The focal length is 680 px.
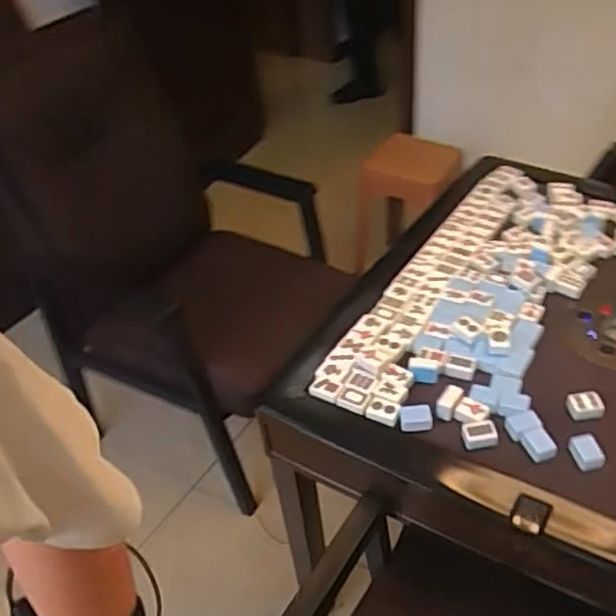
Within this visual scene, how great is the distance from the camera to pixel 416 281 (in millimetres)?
1327

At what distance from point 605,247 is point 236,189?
990 millimetres

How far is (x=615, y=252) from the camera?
138.7cm

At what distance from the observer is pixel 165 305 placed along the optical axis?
5.316 feet

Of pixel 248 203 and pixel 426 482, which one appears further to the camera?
pixel 248 203

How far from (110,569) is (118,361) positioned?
1.28 metres

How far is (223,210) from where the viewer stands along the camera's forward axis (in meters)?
2.03

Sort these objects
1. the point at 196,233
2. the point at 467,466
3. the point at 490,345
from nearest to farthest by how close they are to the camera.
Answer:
the point at 467,466
the point at 490,345
the point at 196,233

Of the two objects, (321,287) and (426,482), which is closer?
(426,482)

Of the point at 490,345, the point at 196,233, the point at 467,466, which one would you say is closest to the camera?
the point at 467,466

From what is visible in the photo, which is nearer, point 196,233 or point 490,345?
point 490,345

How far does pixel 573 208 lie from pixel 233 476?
106.9 centimetres

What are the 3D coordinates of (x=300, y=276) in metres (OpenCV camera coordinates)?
(-0.006, -0.073, 1.892)

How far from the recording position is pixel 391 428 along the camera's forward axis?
106.7cm

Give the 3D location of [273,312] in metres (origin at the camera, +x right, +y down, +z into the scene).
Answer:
(-0.073, 0.022, 1.777)

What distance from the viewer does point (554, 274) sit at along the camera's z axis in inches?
51.37

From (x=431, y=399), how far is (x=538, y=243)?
519 millimetres

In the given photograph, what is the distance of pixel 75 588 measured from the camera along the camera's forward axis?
0.48 metres

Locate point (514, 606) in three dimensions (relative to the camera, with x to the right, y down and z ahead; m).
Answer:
(0.349, 0.502, 1.052)

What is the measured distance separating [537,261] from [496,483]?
541mm

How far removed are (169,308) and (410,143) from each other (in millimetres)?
1184

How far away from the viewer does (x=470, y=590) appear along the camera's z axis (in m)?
1.10

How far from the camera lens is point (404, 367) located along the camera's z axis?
3.749ft
